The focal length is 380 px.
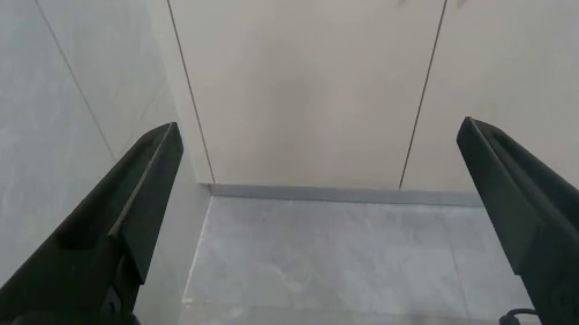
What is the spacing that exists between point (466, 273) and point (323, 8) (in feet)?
1.952

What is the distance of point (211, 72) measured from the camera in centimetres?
59.5

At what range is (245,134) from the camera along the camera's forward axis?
0.687 metres

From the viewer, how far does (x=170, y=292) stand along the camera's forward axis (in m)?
0.688

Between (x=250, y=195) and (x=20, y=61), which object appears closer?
(x=20, y=61)

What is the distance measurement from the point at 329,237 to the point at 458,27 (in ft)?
1.643

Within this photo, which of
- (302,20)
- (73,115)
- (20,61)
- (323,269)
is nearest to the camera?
(20,61)

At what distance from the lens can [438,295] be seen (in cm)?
73.6

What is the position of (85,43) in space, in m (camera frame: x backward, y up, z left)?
(-0.413, 0.133, 0.226)

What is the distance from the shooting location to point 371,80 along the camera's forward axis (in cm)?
59.1

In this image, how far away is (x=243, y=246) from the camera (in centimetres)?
82.6

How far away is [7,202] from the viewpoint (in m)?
0.327

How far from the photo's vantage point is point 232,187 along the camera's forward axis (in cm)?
88.1

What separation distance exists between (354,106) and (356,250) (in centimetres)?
34.0

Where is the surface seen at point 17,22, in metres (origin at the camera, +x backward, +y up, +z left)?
(-0.325, 0.123, 0.238)

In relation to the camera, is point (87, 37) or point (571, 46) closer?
point (87, 37)

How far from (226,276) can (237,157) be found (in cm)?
24.8
